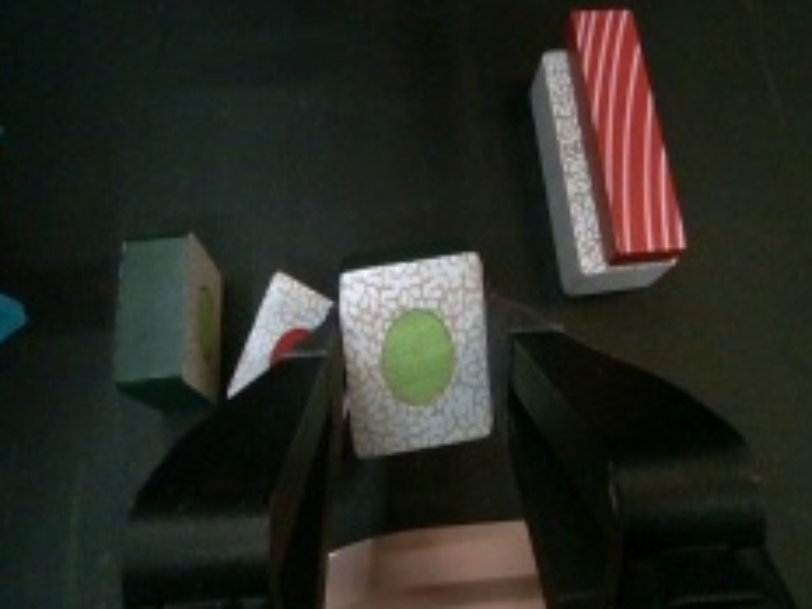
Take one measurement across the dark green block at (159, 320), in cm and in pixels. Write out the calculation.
True size ≈ 3.3 cm
Endpoints: (118, 319), (220, 323)
Size in pixels = sqrt((220 - 118)^2 + (323 - 319)^2) = 102 px
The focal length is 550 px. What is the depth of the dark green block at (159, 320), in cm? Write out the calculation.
Distance = focal length * true size / size in pixels = 550 * 3.3 / 102 = 17.8 cm
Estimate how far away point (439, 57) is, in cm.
23.0
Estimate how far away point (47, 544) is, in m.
0.18
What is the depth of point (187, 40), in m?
0.23
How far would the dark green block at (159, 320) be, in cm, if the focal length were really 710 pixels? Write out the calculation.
Distance = focal length * true size / size in pixels = 710 * 3.3 / 102 = 23.0 cm
